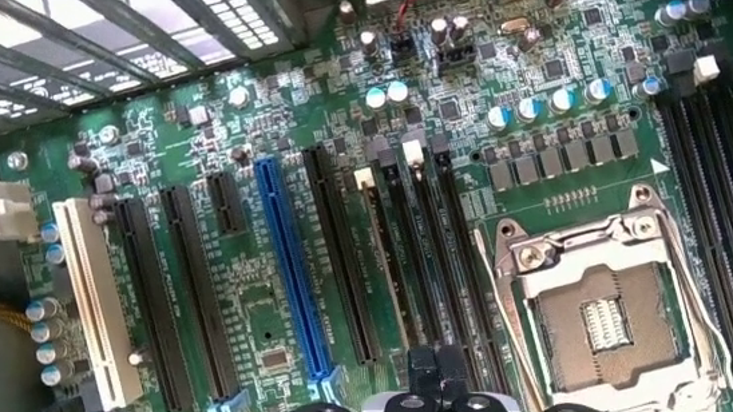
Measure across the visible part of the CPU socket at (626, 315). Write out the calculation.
Physical size ≈ 6.8 cm
Edges: (535, 350), (697, 288)
Apparent size = √((697 − 535)² + (350 − 288)²) = 173 px
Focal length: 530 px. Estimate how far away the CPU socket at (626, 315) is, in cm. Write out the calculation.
Distance = focal length × physical size / apparent size = 530 × 6.8 / 173 = 20.8 cm
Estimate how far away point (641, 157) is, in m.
0.212
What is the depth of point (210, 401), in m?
0.218
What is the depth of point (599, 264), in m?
0.206
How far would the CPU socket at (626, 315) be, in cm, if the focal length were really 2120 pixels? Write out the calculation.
Distance = focal length × physical size / apparent size = 2120 × 6.8 / 173 = 83.3 cm
